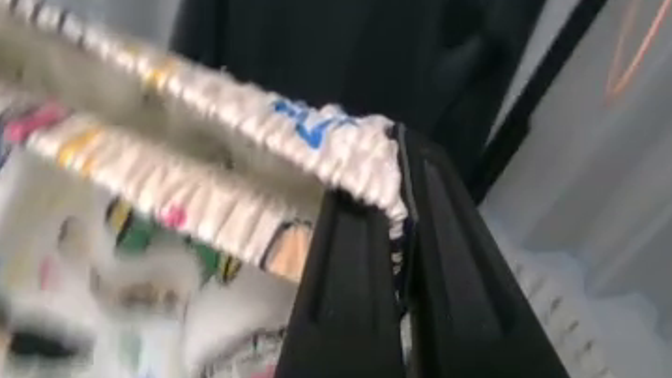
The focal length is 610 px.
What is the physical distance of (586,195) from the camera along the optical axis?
1.359 metres

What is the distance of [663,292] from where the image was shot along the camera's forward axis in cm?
145.1

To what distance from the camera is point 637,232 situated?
1343mm

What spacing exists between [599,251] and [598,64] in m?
0.502

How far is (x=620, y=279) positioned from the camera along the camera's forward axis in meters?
1.453

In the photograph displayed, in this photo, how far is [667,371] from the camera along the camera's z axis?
56.00 inches

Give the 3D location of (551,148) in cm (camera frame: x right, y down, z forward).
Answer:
(47.6, -9.0, 132.7)

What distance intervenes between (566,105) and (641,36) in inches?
8.22

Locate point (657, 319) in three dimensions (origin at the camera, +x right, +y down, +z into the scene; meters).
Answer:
(0.797, 0.321, 1.495)

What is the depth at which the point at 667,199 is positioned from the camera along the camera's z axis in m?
1.256

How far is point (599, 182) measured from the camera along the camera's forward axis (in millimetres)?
1323

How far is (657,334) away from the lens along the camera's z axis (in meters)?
1.480

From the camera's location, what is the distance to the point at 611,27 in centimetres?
109.4

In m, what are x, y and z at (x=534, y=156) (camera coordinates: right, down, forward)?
(0.449, -0.076, 1.361)
